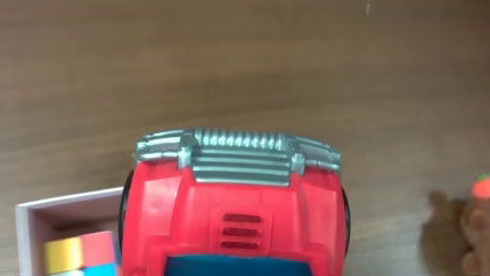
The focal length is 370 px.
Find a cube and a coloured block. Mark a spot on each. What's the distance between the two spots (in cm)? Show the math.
Cube: at (100, 275), depth ≈ 28.1 cm
Coloured block: at (63, 250), depth ≈ 28.4 cm
Difference in the image plane ≈ 3.5 cm
Depth difference = 28.4 - 28.1 = 0.3 cm
Distance = sqrt(difference in the image plane^2 + depth difference^2) = sqrt(3.5^2 + 0.3^2) = 3.5 cm
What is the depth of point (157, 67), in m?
0.409
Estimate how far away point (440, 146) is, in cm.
43.6
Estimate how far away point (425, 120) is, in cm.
44.5
